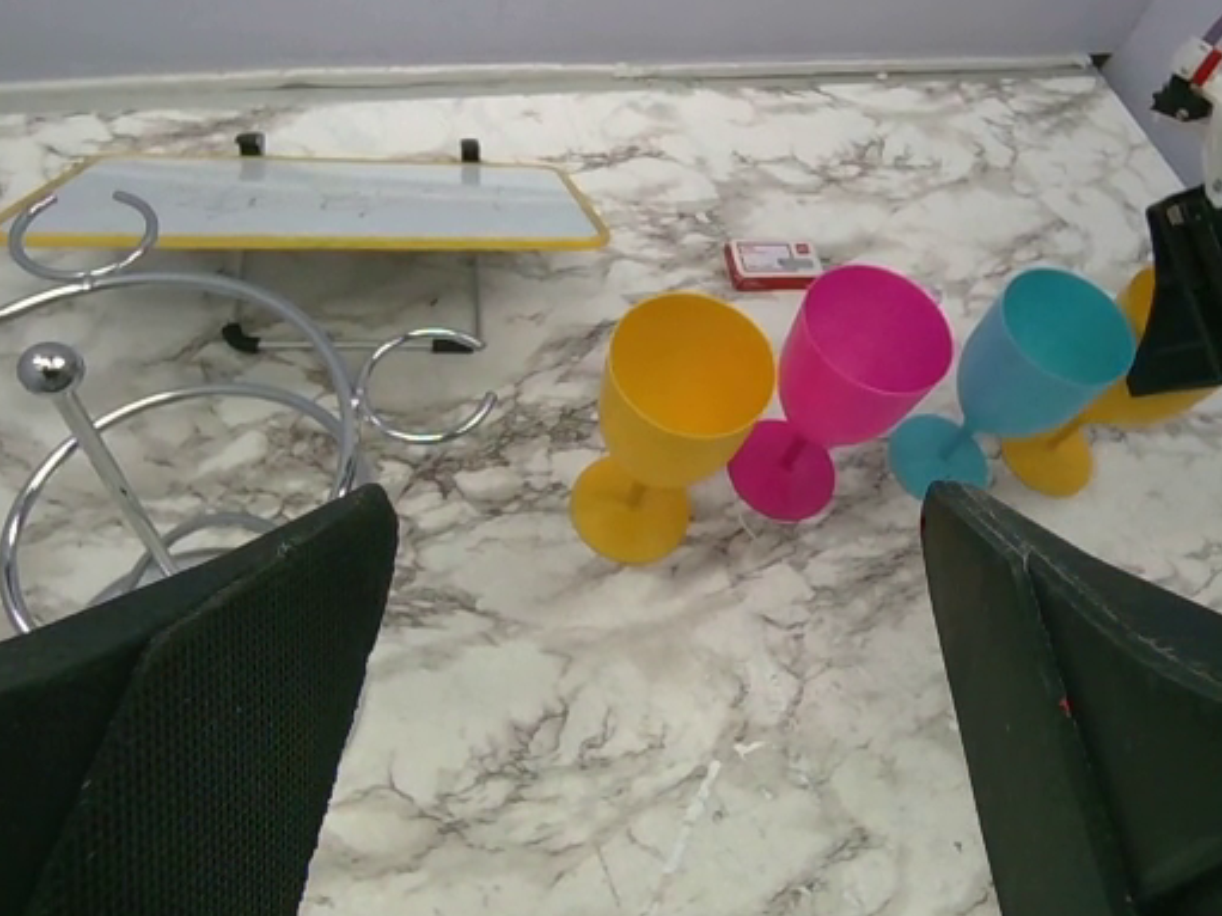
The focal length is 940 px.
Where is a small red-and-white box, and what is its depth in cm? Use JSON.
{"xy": [761, 266], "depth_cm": 70.0}
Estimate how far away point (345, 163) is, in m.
0.636
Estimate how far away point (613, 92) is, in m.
0.791
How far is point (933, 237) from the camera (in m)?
0.785
